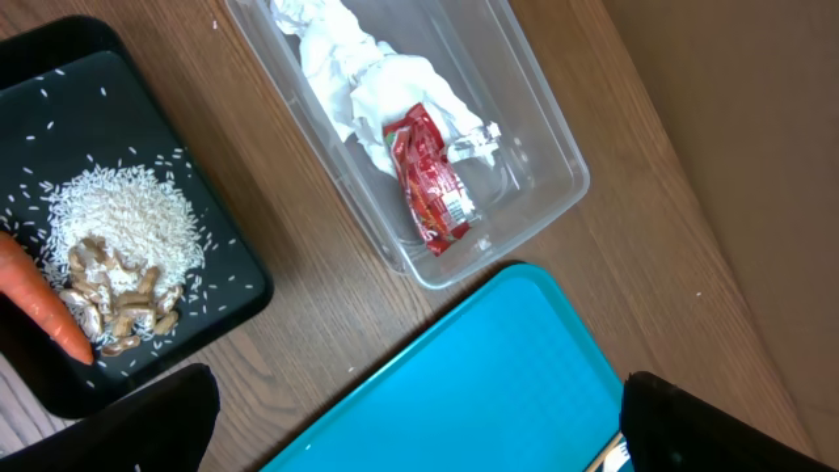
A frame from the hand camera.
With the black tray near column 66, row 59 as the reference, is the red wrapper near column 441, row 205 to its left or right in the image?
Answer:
Right
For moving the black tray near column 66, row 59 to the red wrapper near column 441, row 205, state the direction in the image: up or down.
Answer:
Down
